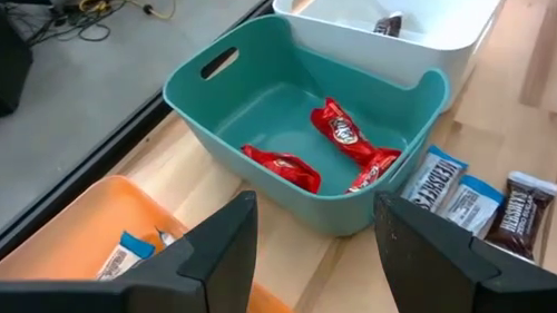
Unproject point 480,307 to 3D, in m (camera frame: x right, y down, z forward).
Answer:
(0.033, 0.024, 0.058)

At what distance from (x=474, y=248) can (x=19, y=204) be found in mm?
1855

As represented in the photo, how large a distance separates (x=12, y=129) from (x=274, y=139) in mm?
2040

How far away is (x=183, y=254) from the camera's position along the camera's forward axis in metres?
0.068

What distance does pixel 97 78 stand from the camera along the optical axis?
6.656 feet

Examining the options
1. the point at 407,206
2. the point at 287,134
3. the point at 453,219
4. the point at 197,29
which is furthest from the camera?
the point at 197,29

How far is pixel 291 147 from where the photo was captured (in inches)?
13.22

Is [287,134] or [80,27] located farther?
[80,27]

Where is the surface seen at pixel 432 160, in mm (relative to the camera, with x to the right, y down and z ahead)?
(125, 3, 289)

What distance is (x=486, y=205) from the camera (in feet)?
0.848

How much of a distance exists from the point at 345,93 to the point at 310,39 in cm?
6.1

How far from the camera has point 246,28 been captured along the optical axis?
0.343 m

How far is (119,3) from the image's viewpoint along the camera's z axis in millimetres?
2611

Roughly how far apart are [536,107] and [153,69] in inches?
77.65

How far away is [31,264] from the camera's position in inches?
9.73

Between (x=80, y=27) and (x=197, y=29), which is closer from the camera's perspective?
(x=197, y=29)

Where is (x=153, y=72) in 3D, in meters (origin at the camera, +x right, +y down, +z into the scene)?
(-0.689, -0.461, 1.978)

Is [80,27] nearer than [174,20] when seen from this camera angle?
No

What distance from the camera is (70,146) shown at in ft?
5.603

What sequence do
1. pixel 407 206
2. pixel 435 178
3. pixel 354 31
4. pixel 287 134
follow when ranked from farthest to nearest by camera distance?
pixel 287 134 > pixel 354 31 > pixel 435 178 > pixel 407 206

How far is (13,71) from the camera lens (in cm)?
203.1

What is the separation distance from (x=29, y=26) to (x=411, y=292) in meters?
3.152

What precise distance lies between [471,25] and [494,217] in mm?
211
